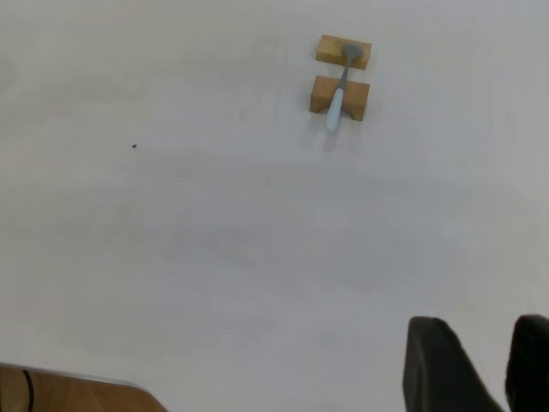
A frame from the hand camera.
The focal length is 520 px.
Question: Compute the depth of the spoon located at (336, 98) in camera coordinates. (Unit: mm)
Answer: 551

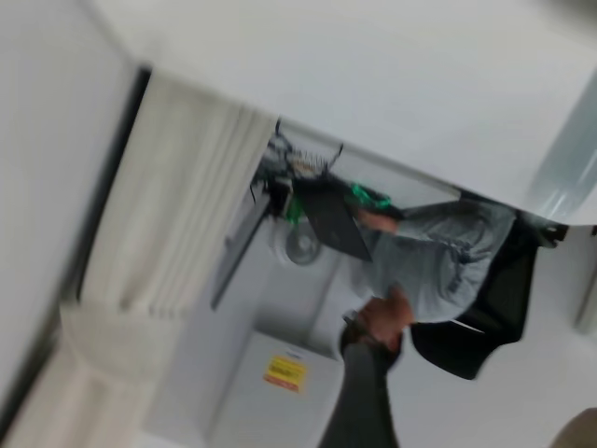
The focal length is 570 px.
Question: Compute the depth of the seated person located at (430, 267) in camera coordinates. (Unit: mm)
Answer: 1696

